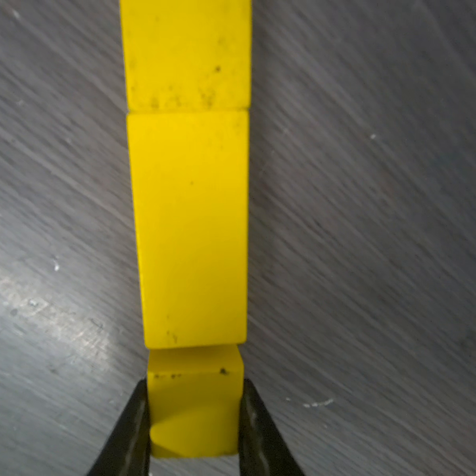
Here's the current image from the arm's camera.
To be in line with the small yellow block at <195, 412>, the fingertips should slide 0.2cm left.
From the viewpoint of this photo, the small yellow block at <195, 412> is 8.1cm away.
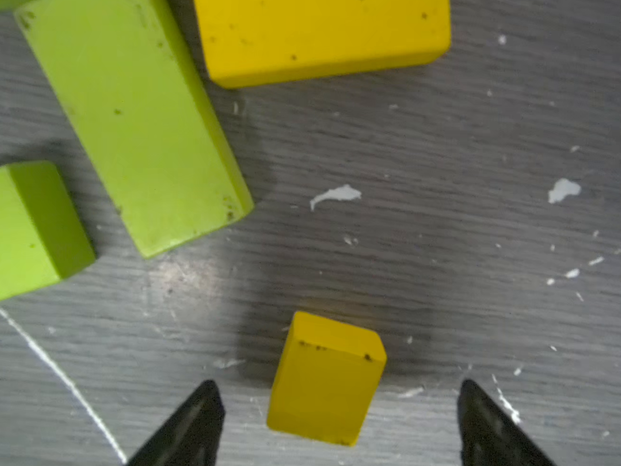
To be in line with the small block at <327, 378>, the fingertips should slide 0.6cm left.
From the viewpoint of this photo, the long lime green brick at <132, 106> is 7.8cm away.
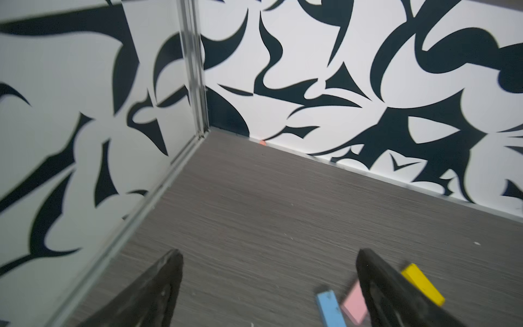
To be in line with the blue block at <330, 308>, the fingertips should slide 10.0cm right.
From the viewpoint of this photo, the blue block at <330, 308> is 28.5cm away.
